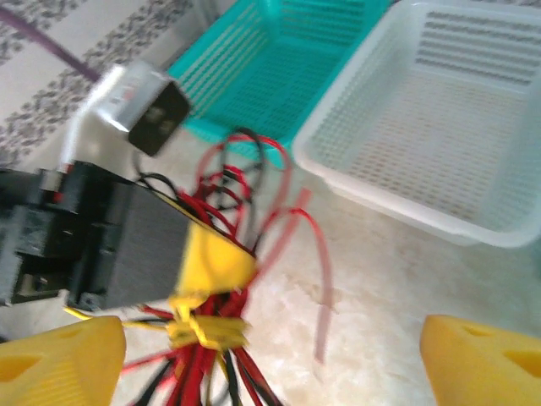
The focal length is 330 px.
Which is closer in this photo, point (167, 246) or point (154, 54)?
point (167, 246)

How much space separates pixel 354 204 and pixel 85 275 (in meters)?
0.368

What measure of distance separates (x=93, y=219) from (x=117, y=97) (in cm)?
6.2

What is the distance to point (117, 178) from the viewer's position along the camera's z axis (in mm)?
168

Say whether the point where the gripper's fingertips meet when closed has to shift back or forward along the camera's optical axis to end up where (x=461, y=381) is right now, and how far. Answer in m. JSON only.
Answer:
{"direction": "back", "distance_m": 0.017}

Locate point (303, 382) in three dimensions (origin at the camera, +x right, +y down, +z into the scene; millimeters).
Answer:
(37, 194, 364)

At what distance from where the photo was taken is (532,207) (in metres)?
0.314

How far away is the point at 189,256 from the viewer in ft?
0.488

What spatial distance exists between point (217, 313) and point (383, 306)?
11.15 inches

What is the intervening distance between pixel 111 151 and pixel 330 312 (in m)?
0.308

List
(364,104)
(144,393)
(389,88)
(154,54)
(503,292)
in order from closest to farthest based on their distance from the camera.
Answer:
1. (144,393)
2. (503,292)
3. (364,104)
4. (389,88)
5. (154,54)

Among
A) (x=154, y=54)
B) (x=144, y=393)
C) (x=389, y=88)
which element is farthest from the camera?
(x=154, y=54)

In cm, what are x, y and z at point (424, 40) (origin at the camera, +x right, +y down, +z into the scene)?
(24.3, -26.2, 51.9)

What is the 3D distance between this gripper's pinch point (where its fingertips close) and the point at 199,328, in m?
0.064

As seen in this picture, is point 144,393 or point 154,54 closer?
point 144,393

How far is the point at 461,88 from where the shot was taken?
1.691 ft

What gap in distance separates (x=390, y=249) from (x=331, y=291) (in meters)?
0.093

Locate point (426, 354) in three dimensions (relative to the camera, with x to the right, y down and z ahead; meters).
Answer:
(0.043, 0.041, 0.092)

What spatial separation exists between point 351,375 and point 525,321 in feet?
0.635

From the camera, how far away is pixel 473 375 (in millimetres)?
72

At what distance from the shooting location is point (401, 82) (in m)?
0.544

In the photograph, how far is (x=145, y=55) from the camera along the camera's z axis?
28.53 inches

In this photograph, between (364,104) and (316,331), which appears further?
(364,104)

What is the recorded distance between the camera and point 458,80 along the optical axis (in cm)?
52.3

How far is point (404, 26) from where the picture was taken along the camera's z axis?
0.506 meters

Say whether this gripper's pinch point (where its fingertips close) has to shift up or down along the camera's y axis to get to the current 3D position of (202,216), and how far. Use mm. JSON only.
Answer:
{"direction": "up", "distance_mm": 30}

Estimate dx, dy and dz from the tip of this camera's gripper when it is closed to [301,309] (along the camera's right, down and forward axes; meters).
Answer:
(0.037, 0.090, 0.311)
